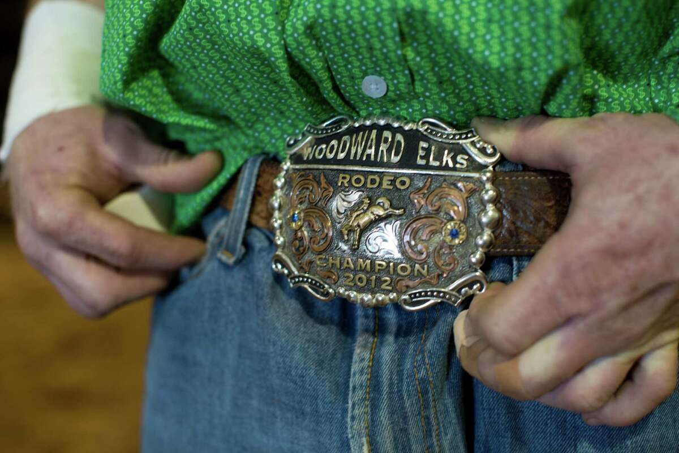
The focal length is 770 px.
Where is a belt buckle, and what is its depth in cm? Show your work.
Pixel: (385, 212)
Endpoints: (273, 210), (499, 212)
Apparent span = sqrt((499 - 273)^2 + (212 - 210)^2) = 226 px
Physical span ≈ 10.3 cm
Distance from the camera = focal length * physical span / apparent span = 770 * 10.3 / 226 = 35.1 cm
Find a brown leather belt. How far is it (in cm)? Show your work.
Pixel: (515, 204)
Endpoints: (224, 196), (567, 212)
Apparent span = sqrt((567 - 224)^2 + (212 - 196)^2) = 343 px
Physical span ≈ 15.0 cm
Distance from the camera = focal length * physical span / apparent span = 770 * 15.0 / 343 = 33.7 cm
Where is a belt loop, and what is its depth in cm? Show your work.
Pixel: (240, 213)
Endpoints: (228, 264), (255, 156)
Apparent span = sqrt((255 - 228)^2 + (264 - 156)^2) = 111 px
Physical span ≈ 5.9 cm
Distance from the camera = focal length * physical span / apparent span = 770 * 5.9 / 111 = 40.9 cm
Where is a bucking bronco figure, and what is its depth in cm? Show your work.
Pixel: (366, 217)
Endpoints: (342, 235), (390, 201)
Apparent span = sqrt((390 - 342)^2 + (235 - 201)^2) = 59 px
Physical span ≈ 2.7 cm
Distance from the camera = focal length * physical span / apparent span = 770 * 2.7 / 59 = 35.2 cm
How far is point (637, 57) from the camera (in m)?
0.32
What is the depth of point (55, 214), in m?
0.44
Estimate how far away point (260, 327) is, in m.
0.39
